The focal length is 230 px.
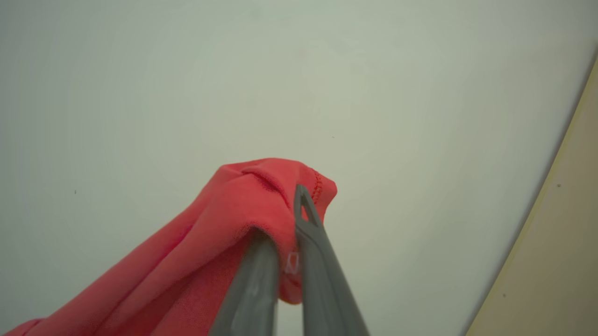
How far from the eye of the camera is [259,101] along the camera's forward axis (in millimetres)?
483

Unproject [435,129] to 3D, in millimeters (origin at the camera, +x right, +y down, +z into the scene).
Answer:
(327, -133, 544)

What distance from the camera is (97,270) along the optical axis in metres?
0.487

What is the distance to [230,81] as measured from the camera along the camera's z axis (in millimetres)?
474

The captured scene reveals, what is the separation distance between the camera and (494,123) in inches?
22.24

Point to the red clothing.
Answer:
(224, 224)

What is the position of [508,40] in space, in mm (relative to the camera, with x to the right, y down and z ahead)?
(515, -359, 532)

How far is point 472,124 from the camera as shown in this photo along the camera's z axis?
556mm

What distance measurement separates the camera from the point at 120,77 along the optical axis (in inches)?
17.07

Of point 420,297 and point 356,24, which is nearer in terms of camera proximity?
point 356,24

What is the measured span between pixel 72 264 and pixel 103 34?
48.4 cm

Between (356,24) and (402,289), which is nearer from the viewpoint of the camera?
(356,24)

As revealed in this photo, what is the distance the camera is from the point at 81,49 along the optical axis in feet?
1.332

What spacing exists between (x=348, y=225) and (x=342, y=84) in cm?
32.4

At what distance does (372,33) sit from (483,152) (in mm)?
412

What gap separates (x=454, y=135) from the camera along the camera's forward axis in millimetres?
554
